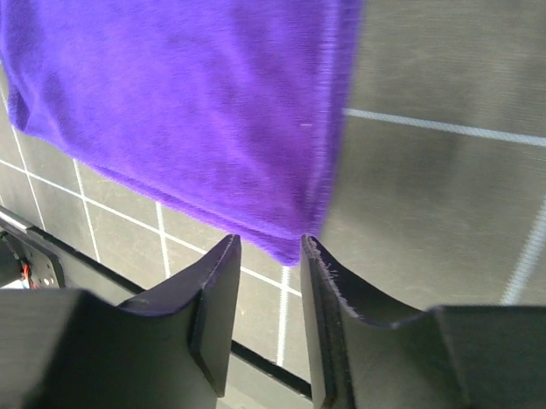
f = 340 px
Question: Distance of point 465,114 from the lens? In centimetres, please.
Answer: 12.2 cm

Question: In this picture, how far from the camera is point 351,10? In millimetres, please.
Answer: 128 mm

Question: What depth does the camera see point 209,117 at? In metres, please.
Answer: 0.177 m

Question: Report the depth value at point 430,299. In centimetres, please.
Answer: 15.7 cm

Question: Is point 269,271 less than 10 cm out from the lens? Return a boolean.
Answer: False

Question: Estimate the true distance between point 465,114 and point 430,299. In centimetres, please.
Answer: 8.4 cm

